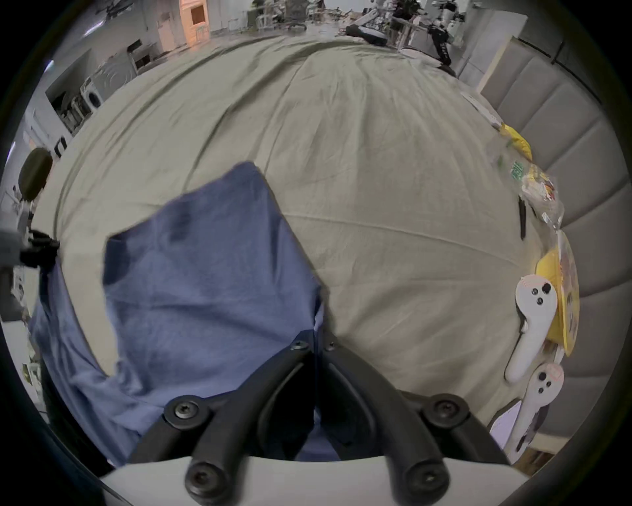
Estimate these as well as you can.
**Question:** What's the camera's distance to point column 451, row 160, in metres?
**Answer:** 0.163 metres, roughly.

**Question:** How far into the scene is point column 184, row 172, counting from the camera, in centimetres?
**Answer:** Around 13.2 centimetres.

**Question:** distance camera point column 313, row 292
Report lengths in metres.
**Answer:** Depth: 0.111 metres.

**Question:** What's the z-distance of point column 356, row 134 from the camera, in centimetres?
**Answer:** Maybe 15.6 centimetres.

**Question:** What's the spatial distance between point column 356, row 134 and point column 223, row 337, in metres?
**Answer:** Close to 0.205 metres.

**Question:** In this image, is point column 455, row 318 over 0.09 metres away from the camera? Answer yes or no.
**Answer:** Yes

